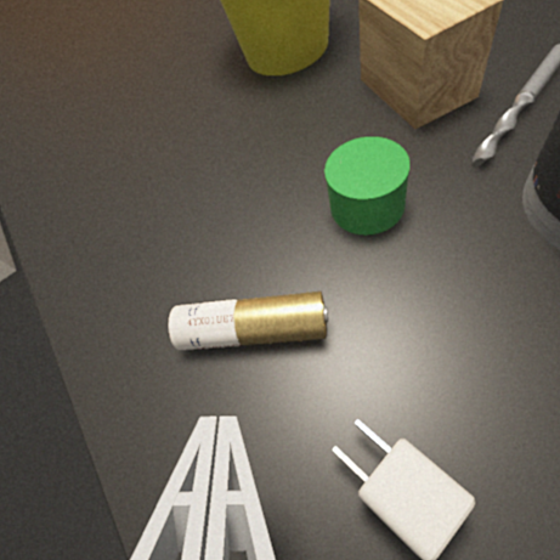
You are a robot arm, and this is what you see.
Q1. Camera distance of the drill bit near <521, 102>? I need it in cm. Answer in a sentence.
A1. The drill bit near <521, 102> has a depth from the camera of 20.8 centimeters.

Q2. Left or right: which way must the jaws travel to line up with the drill bit near <521, 102>? Answer in a sentence.
A2. In this image, the drill bit near <521, 102> sits on the gripper's right.

Q3. Under 20 centimeters from my fingertips to the cylinder near <367, 185>?
A3. yes

Q4. how much left or right till im lined up with the battery near <249, 321>
I need it in cm. Answer in a sentence.
A4. The sideways correction needed to align the end effector with the battery near <249, 321> is 0.8 centimeters right.

Q5. What distance along the pointing axis separates the jaws from the block near <425, 43>? I need it in cm. Answer in a sentence.
A5. Moving straight along its axis, the tool tip reaches the level of the block near <425, 43> after 12.3 centimeters.

Q6. Please say if the charger near <413, 497> is on the left or right of the tool. Answer in a sentence.
A6. To center on the charger near <413, 497>, the arm must translate right.

Q7. Lateral shift needed to align the end effector with the block near <425, 43>? I need it in cm. Answer in a sentence.
A7. I need to move sideways to line up with the block near <425, 43>, and the move is 9.0 centimeters right.

Q8. right shift needed to reach the point at <518, 69>?
A8. yes

